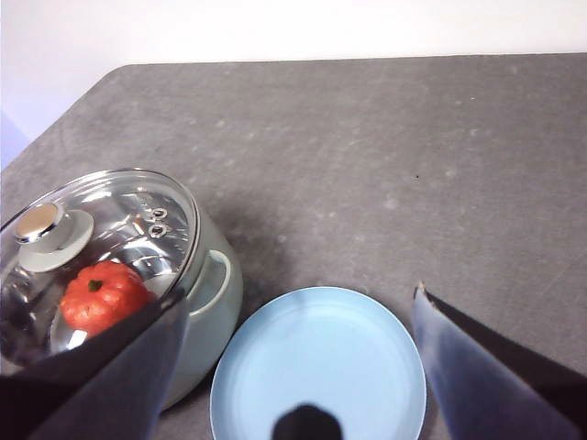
How far across, left or right, is the pumpkin from the jaws?

Left by 19.0 cm

Please give the three-axis offset from the jaws to the plate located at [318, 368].

Right by 1.8 cm; down by 21.2 cm; forward by 21.1 cm

Tell me whether the jaws would still fall short of the pumpkin once pushed 40 cm along their axis. Answer yes or no.

No

